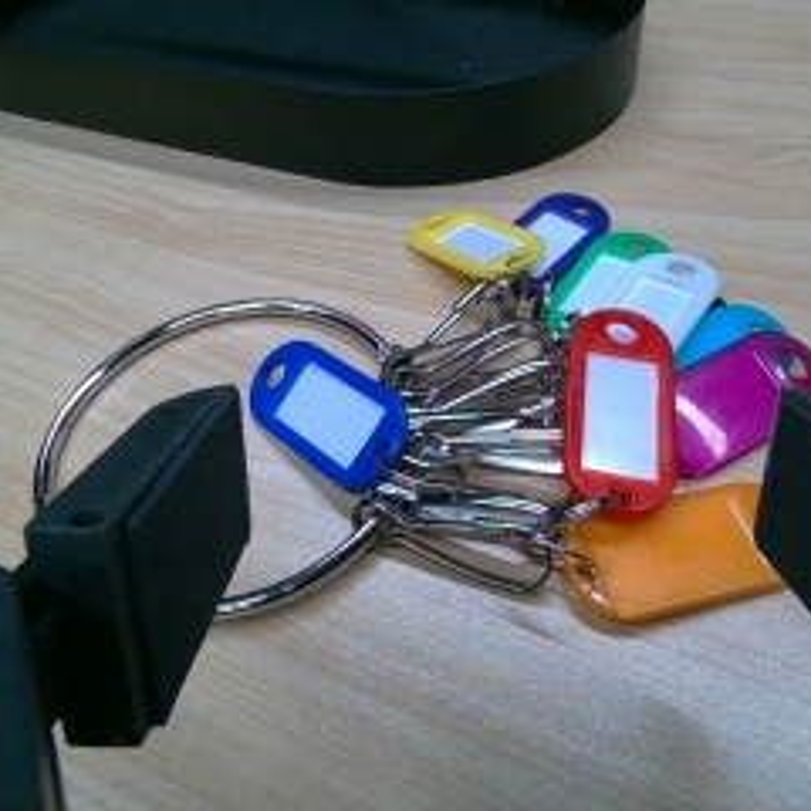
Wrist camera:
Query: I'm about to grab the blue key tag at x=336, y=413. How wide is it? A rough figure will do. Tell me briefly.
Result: Around 2 cm across.
